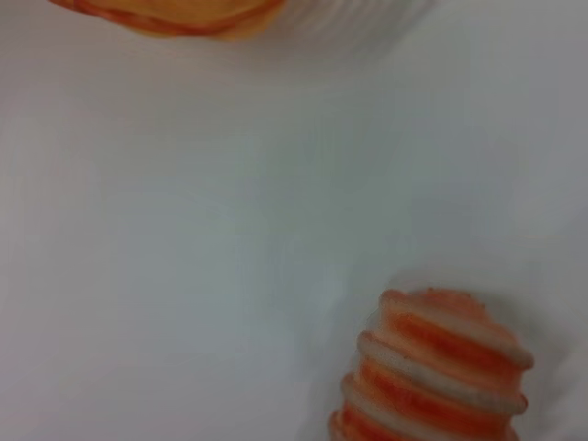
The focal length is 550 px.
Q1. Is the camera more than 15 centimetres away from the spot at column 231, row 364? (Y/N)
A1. Y

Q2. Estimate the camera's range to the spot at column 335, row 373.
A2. 22.0 centimetres

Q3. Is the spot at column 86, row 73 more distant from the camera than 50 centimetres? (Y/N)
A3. N

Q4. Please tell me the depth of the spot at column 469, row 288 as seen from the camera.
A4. 21.2 centimetres

